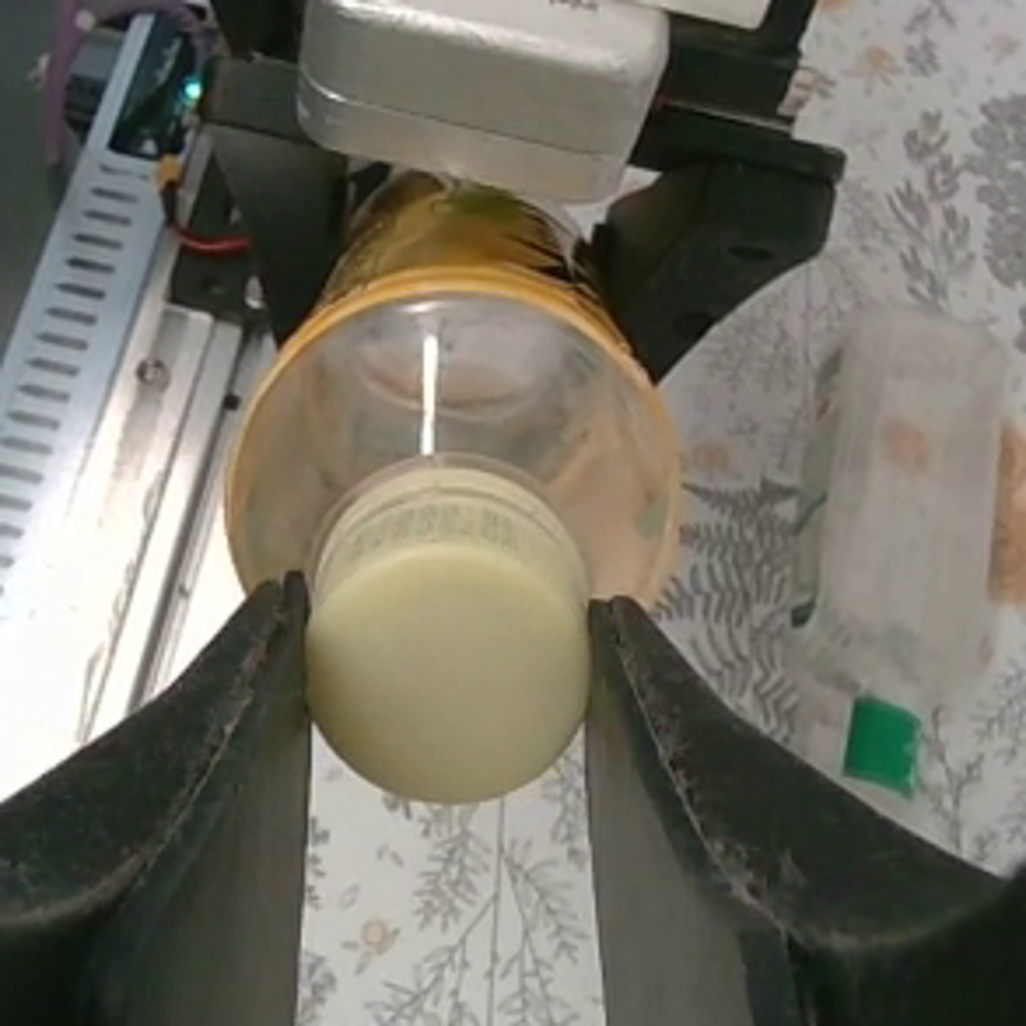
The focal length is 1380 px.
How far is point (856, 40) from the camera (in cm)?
62.8
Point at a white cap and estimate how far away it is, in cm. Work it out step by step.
Location: (453, 583)
Edge pixels: (448, 467), (448, 800)
Size in pixels = 800 - 467 = 333 px
True size ≈ 3.5 cm
Depth = focal length * true size / size in pixels = 1380 * 3.5 / 333 = 14.5 cm
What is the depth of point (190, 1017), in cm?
8.5
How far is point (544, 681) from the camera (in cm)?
13.8
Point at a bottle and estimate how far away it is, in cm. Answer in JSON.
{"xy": [453, 453], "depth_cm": 16.6}
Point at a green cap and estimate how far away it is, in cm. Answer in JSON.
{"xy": [880, 733], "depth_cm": 44.9}
